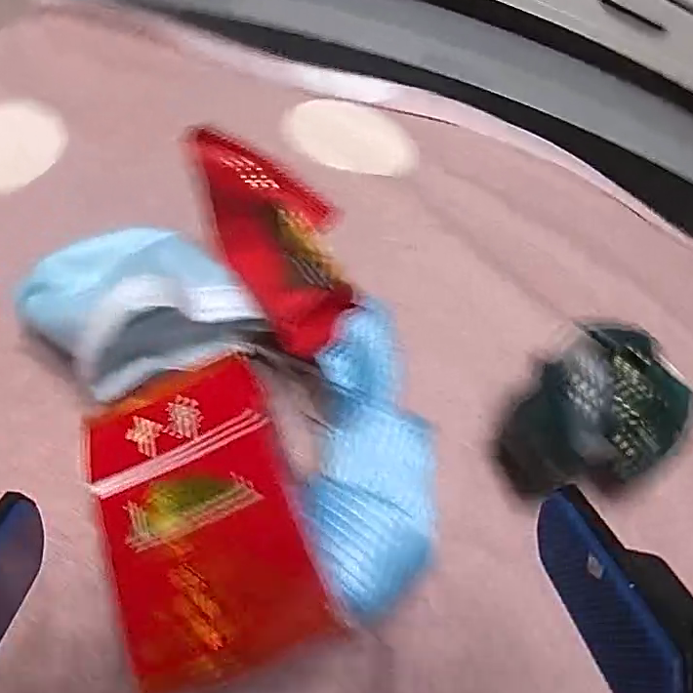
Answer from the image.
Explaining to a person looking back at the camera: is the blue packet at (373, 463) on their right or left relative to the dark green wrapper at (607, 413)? right
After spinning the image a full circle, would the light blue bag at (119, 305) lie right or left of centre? left
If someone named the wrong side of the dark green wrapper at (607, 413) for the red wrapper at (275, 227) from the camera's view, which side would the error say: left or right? right
